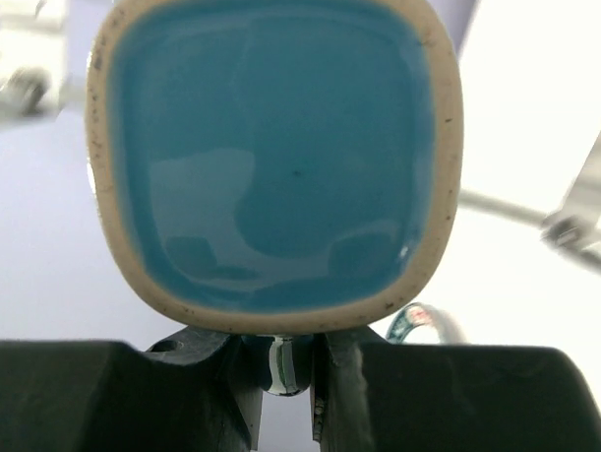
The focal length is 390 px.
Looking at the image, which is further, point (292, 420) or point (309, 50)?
point (292, 420)

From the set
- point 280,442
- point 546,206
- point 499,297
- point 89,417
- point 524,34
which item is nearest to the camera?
point 89,417

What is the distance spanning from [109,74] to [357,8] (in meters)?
0.05

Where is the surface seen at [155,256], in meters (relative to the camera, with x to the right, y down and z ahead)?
(-0.030, 0.006, 0.079)

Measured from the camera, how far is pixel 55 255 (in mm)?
686

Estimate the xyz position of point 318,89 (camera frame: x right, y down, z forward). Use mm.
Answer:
(3, -25, 71)

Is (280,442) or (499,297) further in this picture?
(280,442)

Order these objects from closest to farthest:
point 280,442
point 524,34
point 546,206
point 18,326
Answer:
point 546,206
point 524,34
point 18,326
point 280,442

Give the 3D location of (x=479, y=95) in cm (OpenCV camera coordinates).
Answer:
(22.8, -16.6, 48.7)

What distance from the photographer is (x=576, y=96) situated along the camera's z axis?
1.043 feet

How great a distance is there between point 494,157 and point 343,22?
410 mm

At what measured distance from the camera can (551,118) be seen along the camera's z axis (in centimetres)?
34.3

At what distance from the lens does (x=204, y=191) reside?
0.08 m

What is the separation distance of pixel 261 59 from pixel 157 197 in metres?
0.03

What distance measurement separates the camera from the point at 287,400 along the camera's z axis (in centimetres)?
79.4

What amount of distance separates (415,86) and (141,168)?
0.179 feet

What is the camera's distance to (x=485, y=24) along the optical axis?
20.18 inches

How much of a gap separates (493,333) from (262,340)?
0.33 metres

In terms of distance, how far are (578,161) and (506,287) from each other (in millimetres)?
123

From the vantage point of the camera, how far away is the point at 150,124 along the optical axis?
74mm

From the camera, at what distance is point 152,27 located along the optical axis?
7.0cm

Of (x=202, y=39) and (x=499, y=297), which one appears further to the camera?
(x=499, y=297)

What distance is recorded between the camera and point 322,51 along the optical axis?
0.07 meters
